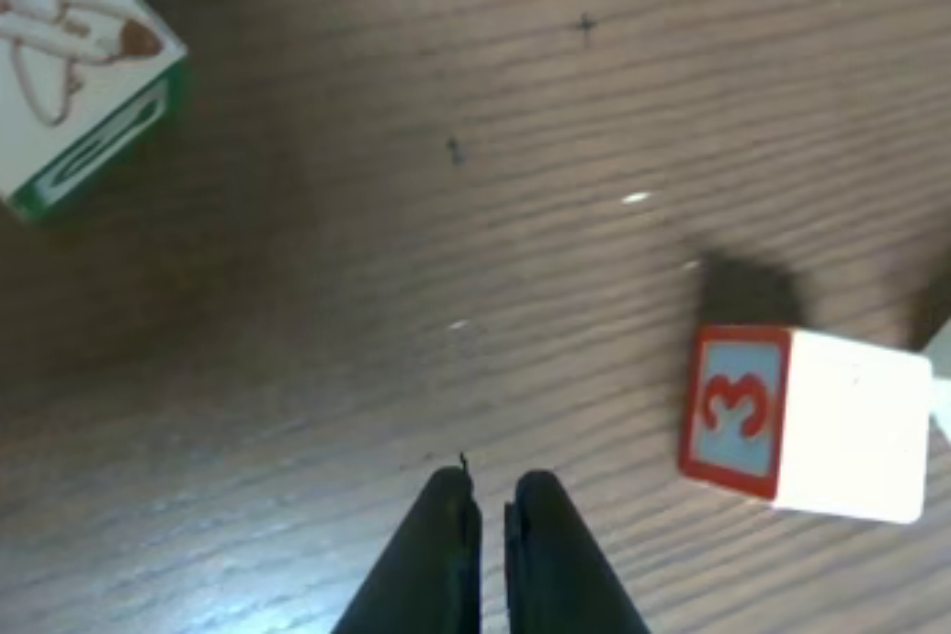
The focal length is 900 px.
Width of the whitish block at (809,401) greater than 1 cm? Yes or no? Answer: yes
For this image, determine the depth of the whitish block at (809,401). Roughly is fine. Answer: Looks like 15 cm.
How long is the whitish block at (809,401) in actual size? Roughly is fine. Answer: I'd put the whitish block at (809,401) at 4 cm.
